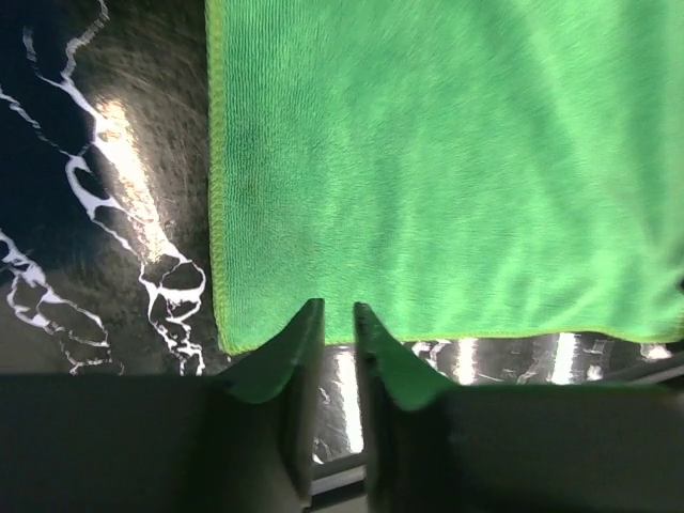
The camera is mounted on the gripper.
> Tell the distance of the fingers tips to the green towel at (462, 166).
around 3.5 inches
